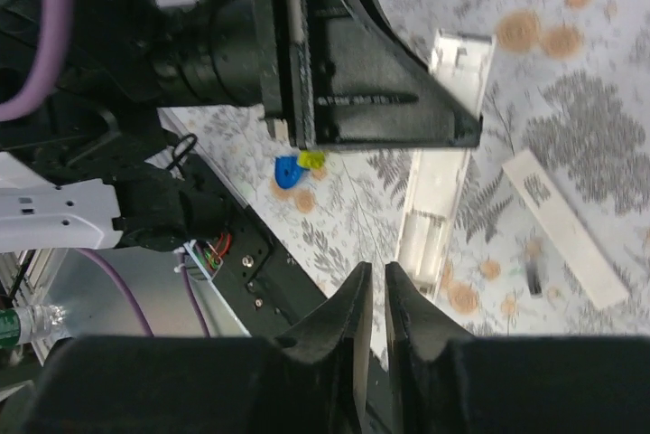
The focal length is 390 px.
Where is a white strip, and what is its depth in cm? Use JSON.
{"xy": [595, 275], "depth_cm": 32.8}
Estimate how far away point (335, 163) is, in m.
0.448
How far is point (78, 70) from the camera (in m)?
0.196
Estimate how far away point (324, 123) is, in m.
0.191
